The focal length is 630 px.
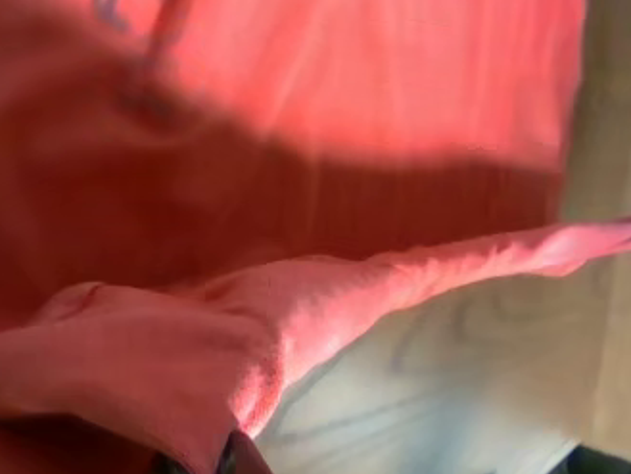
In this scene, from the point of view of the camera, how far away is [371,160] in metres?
0.413

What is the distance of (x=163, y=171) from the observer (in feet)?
0.916

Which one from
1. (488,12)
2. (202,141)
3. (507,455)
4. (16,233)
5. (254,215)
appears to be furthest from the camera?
(507,455)

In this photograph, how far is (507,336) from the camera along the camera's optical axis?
651 mm

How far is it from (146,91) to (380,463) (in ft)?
1.121

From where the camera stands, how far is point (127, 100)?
25.8cm

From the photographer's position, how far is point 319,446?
1.360 feet

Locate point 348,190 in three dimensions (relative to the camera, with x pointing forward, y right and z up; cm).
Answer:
(39.6, 1.8, 2.8)

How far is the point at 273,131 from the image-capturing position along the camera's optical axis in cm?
33.4

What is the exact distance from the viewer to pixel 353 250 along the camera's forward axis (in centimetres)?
41.1

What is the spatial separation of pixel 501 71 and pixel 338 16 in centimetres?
23.2

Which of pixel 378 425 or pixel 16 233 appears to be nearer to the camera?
pixel 16 233

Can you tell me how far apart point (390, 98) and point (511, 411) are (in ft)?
1.356

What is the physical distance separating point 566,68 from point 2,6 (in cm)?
58.8

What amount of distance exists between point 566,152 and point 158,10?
0.550m

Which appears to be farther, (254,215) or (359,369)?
(359,369)

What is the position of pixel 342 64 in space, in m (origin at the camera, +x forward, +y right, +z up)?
(0.374, 0.014, 0.101)

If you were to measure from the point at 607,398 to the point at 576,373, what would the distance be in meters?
0.116

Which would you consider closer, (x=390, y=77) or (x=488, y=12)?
(x=390, y=77)

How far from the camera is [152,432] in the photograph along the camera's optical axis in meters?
0.078

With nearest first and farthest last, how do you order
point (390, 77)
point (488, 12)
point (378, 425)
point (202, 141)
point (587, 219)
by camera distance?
point (202, 141) → point (390, 77) → point (378, 425) → point (488, 12) → point (587, 219)

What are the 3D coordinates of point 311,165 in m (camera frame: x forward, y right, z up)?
(0.364, -0.004, 0.041)

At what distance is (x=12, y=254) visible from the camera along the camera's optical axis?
225 millimetres
